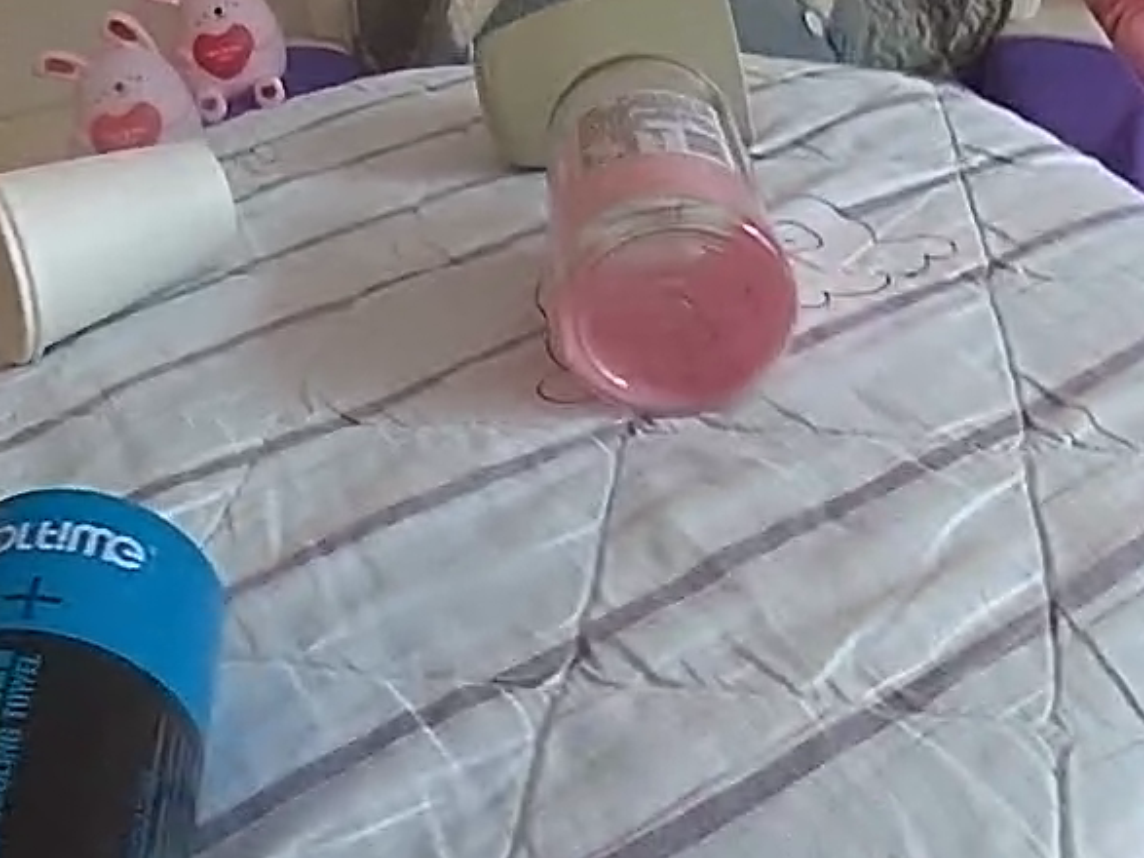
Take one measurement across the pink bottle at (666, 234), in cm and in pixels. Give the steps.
Real size ≈ 5.9 cm
Edge pixels: (552, 234), (772, 234)
Size in pixels = 772 - 552 = 220 px
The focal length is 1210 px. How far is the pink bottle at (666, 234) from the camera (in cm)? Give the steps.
Depth = focal length * real size / size in pixels = 1210 * 5.9 / 220 = 32.5 cm
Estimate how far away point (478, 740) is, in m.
0.253
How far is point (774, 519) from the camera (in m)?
0.292
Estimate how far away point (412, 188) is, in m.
0.482
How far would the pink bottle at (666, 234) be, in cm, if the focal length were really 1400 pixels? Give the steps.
Depth = focal length * real size / size in pixels = 1400 * 5.9 / 220 = 37.5 cm
